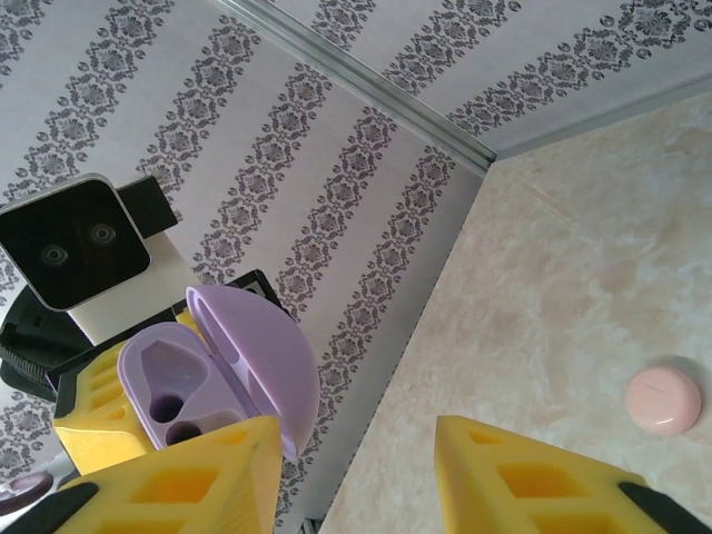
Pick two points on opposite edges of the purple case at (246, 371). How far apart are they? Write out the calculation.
Actual size ≈ 4.8 cm
Endpoints: (118, 362), (318, 377)
Size in pixels = √((318 - 118)² + (377 - 362)²) = 201 px
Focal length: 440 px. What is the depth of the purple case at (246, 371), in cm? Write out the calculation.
Depth = focal length · actual size / size in pixels = 440 · 4.8 / 201 = 10.5 cm
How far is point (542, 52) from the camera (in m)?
0.524
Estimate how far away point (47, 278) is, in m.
0.161
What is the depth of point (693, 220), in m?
0.367
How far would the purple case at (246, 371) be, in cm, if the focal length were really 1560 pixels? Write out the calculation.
Depth = focal length · actual size / size in pixels = 1560 · 4.8 / 201 = 37.3 cm
